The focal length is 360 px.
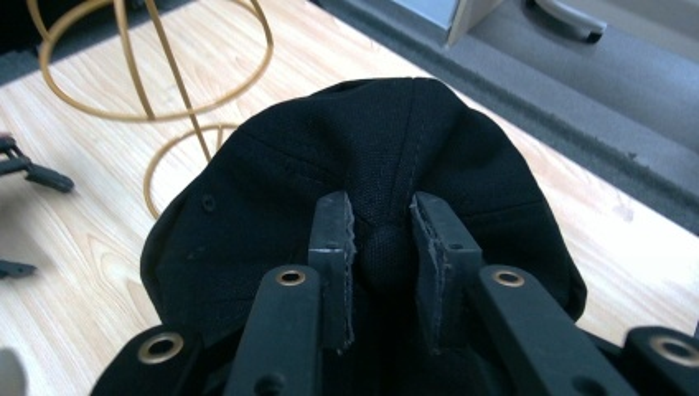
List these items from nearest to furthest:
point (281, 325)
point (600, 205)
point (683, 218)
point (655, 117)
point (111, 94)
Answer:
point (281, 325)
point (600, 205)
point (111, 94)
point (683, 218)
point (655, 117)

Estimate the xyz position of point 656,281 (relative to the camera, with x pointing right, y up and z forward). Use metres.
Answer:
(0.336, -0.091, 0.387)

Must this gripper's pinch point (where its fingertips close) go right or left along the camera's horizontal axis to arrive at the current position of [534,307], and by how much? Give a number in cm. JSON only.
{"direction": "right", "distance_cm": 2.3}

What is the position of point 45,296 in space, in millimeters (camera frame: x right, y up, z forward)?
(-289, -94, 339)

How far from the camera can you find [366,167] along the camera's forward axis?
0.115m

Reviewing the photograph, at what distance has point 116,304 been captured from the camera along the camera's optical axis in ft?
1.110

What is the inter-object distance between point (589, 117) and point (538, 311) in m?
1.624

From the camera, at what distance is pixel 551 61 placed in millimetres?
1535

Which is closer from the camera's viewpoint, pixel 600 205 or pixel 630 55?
pixel 600 205

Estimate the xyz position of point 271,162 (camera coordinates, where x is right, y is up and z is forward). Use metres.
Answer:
(-0.029, 0.013, 0.133)

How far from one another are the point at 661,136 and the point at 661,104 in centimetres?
18.9

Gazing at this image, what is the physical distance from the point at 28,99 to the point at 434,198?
1.899 ft

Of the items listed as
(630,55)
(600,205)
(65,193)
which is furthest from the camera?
(630,55)

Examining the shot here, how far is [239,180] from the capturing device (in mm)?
139

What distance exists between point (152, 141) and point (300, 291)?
0.446 meters

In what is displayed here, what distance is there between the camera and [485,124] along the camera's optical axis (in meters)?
0.129

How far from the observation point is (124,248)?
0.367 metres

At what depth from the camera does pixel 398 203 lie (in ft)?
0.367

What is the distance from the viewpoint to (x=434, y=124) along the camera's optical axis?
0.121 m

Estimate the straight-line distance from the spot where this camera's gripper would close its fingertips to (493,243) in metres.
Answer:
0.043

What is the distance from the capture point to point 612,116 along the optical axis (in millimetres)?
1391

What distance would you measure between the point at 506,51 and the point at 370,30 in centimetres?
60.2

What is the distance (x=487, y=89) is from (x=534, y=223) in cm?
145.5

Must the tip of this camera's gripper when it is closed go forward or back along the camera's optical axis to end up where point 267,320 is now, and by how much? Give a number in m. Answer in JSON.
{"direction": "back", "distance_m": 0.054}

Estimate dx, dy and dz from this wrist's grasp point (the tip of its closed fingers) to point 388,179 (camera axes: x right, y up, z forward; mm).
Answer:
(4, 12, 1)

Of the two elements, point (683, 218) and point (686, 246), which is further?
point (683, 218)

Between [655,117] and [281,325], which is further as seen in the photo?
[655,117]
